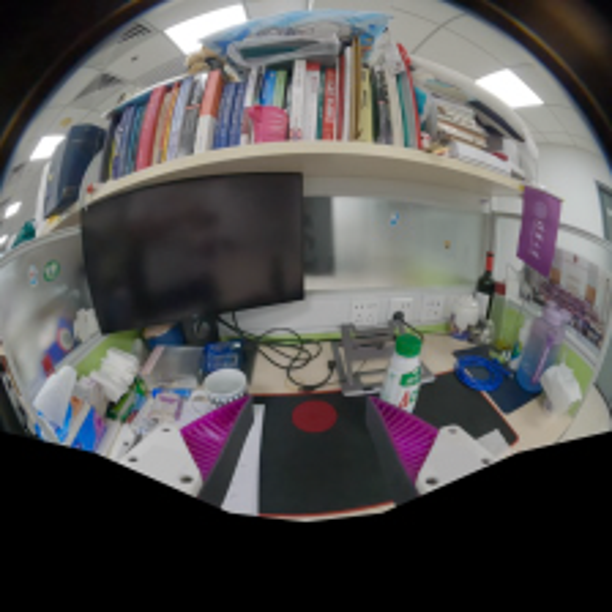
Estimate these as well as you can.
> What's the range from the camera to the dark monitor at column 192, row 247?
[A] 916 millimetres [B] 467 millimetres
B
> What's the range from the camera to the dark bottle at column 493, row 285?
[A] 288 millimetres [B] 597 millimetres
B
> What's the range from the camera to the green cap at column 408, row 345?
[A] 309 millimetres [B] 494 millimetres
A
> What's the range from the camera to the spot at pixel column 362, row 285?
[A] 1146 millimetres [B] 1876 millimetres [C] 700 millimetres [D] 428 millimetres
C
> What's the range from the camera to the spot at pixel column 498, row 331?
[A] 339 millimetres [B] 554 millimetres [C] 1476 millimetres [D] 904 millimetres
B
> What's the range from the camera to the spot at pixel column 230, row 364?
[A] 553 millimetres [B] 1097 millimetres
A
